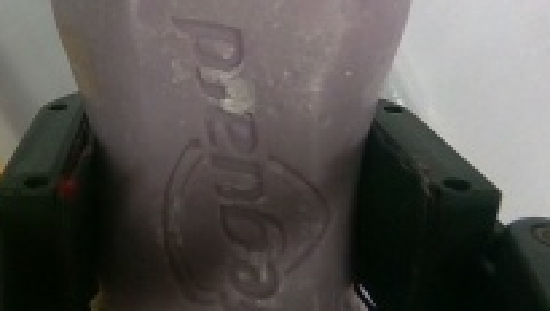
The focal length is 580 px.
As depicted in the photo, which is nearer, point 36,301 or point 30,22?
point 36,301

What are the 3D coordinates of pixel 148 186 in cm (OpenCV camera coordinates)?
(-1.5, 0.4, 7.0)

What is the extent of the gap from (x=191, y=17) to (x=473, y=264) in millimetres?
45

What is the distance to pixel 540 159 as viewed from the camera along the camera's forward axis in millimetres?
183

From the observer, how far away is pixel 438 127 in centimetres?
17.5

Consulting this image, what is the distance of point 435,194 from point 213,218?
0.085 ft

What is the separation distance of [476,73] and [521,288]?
11.3 cm

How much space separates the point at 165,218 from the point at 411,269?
3.1 centimetres

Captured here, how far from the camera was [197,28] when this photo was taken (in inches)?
2.52

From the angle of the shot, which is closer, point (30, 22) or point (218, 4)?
point (218, 4)

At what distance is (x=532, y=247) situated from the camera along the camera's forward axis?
7.3 cm

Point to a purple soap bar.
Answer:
[229,151]

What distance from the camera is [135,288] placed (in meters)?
0.074

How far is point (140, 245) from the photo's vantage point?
0.072 metres

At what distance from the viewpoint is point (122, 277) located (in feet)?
0.245

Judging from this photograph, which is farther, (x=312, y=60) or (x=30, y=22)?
(x=30, y=22)

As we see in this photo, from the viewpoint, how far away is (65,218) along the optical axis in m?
0.067

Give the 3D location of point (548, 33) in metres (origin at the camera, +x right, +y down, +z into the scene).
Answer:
(0.073, -0.034, 0.173)
